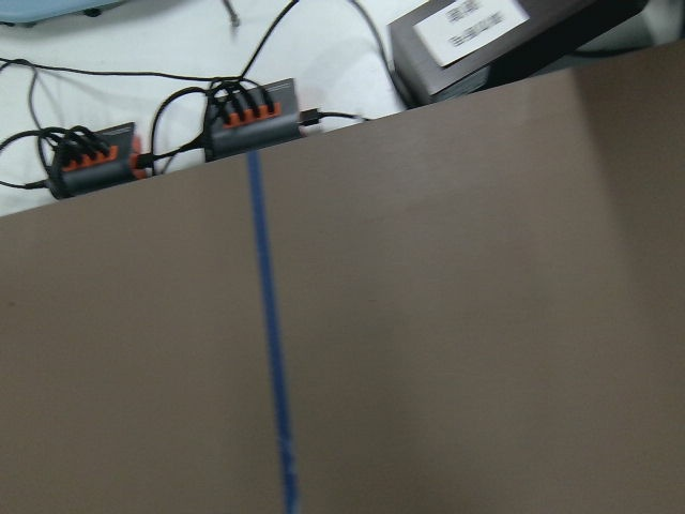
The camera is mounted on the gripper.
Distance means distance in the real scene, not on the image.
| distance between pixel <135, 193> and pixel <3, 65> | 14 inches |
| pixel <185, 58> depth | 21 inches |
| pixel <3, 65> z distance from camera | 23 inches |
| depth reading for pixel <392, 85> | 19 inches |
| pixel <135, 193> depth | 16 inches |
| pixel <106, 238> depth from viewpoint | 16 inches |
| viewer distance to pixel <211, 383> | 14 inches |
| distance from pixel <211, 383> to pixel <392, 85> | 13 inches |
